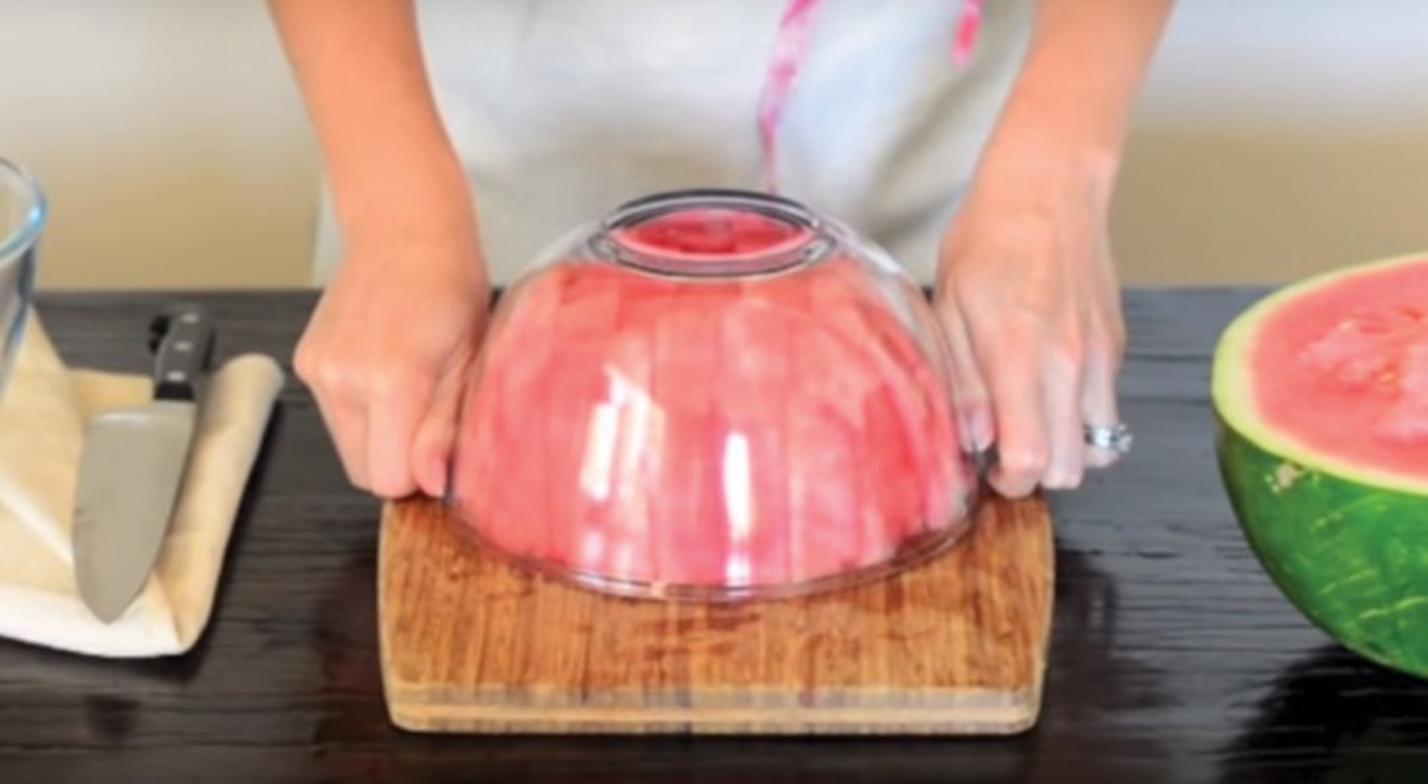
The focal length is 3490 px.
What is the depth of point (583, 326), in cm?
162.4
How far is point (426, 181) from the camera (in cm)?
177.6
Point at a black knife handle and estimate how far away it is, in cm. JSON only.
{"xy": [181, 349], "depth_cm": 181.3}
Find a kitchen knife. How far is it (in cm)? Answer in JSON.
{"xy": [138, 465], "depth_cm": 170.4}
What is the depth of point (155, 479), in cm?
168.4
